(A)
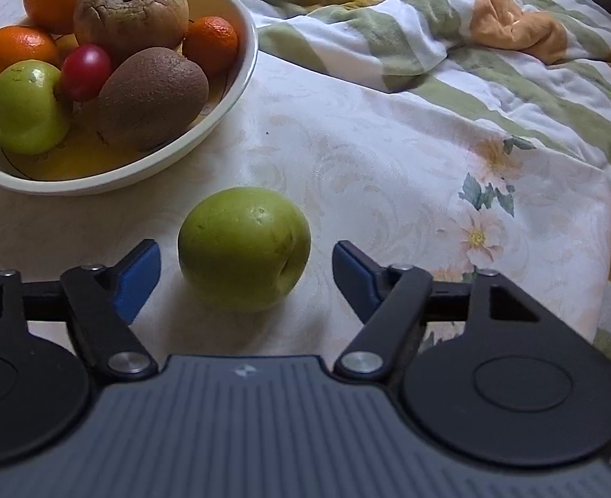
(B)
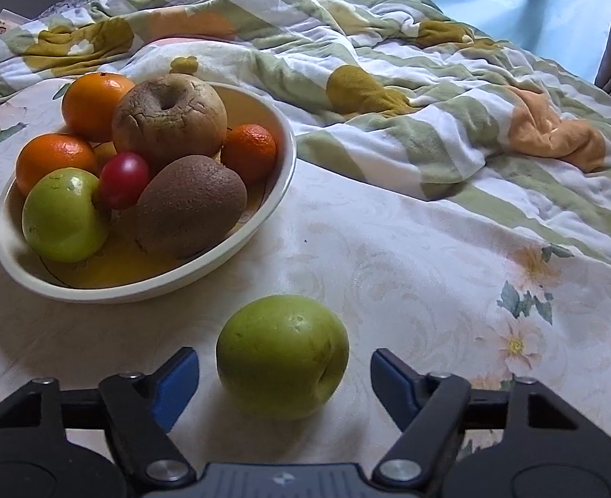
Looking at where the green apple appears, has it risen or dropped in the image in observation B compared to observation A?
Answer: Dropped
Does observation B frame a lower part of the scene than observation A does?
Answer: No
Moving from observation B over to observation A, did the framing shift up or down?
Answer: Down
